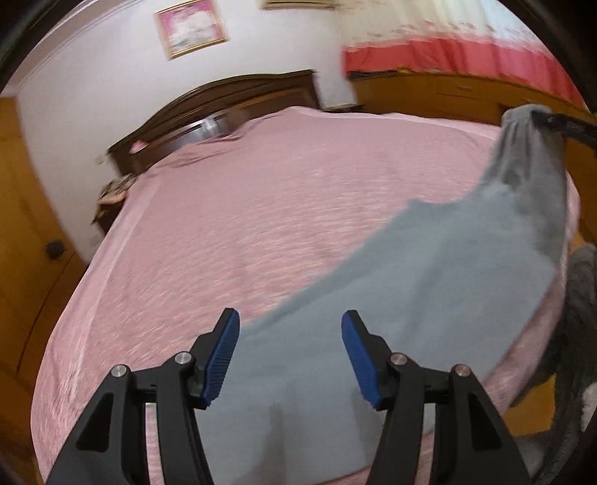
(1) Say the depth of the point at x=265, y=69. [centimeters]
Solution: 204.2 centimeters
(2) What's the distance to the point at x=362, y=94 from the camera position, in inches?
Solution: 95.9 inches
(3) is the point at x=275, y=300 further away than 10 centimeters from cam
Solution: yep
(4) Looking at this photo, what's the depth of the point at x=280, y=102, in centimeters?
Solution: 217.8 centimeters
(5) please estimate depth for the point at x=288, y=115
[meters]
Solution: 1.817 meters
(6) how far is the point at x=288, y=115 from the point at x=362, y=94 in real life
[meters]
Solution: 1.477 meters
